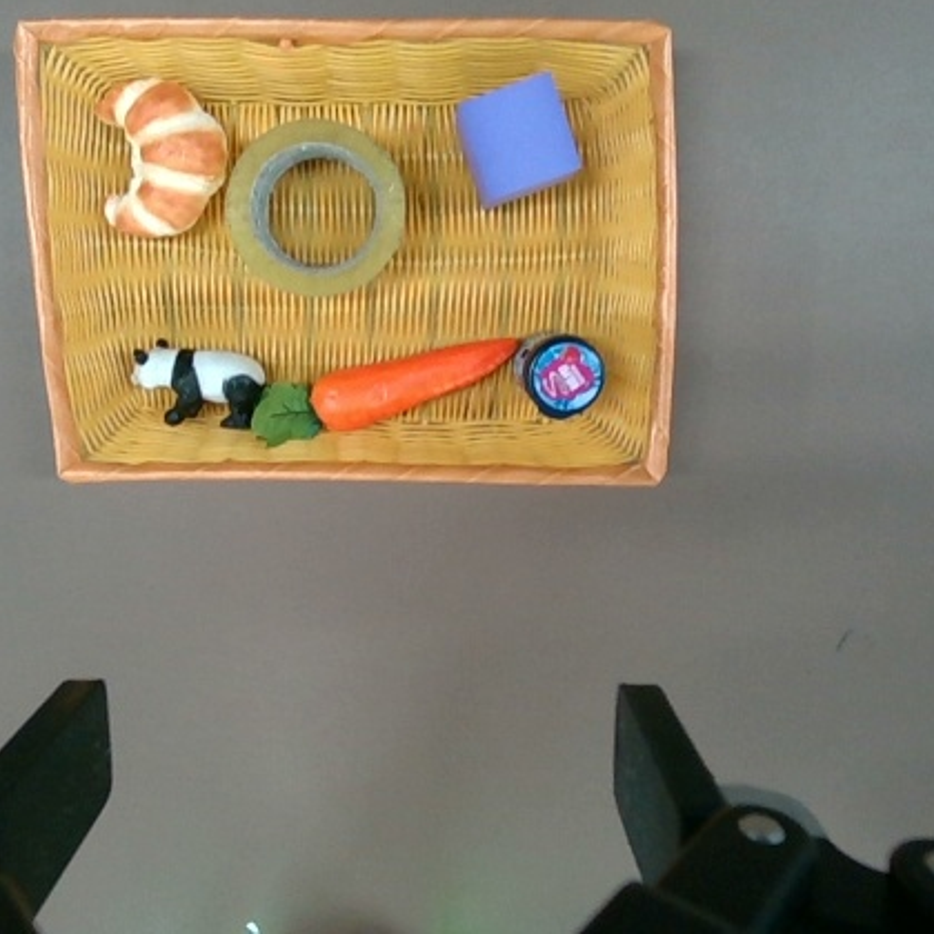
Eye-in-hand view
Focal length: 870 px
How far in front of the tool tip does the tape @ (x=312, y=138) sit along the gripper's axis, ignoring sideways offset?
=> 39.5 centimeters
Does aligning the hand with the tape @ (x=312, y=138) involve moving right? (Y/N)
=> N
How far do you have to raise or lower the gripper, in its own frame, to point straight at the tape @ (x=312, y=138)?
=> up 19.8 centimeters
